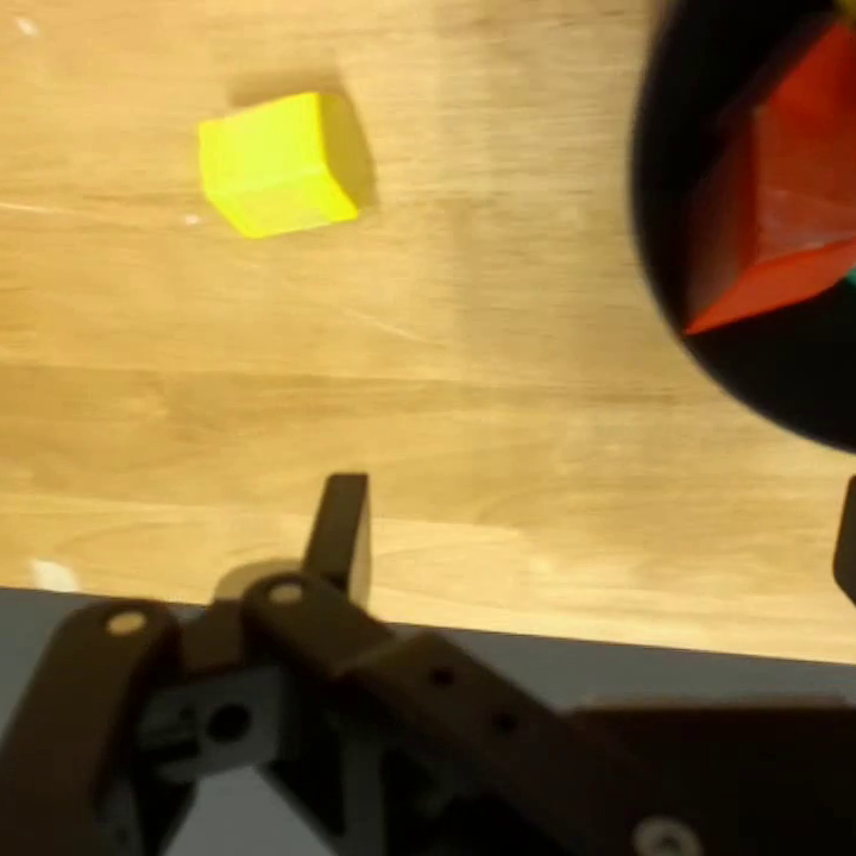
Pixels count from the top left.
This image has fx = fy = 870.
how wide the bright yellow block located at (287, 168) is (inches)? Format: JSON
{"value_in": 2.1}
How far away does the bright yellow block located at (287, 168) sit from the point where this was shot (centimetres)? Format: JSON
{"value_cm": 25.8}
